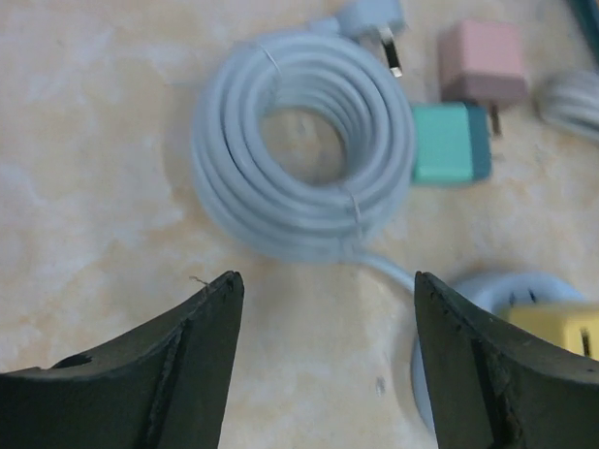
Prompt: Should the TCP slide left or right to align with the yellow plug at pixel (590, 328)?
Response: right

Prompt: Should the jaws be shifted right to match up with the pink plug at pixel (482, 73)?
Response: Yep

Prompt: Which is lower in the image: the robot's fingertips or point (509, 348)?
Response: Point (509, 348)

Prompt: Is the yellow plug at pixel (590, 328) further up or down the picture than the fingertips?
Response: Down

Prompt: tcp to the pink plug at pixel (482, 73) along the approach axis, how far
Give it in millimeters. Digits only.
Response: 129

